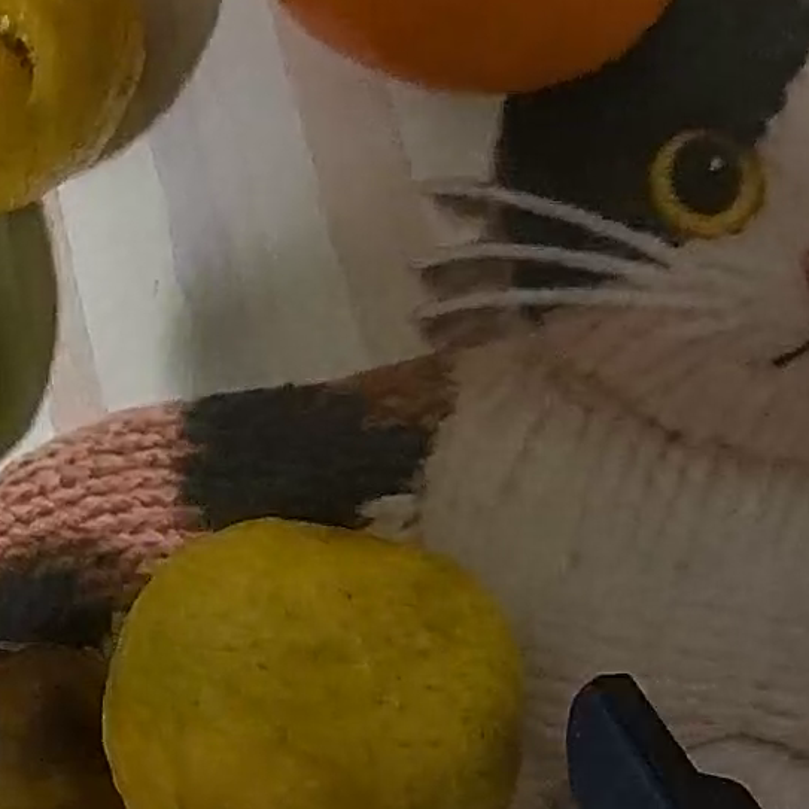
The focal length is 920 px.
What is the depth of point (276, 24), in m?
0.144
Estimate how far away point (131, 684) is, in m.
0.112
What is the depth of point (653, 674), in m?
0.131
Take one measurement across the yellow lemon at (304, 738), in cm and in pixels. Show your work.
Real size ≈ 5.3 cm
Edges: (103, 738), (520, 738)
Apparent size = 520 - 103 = 417 px
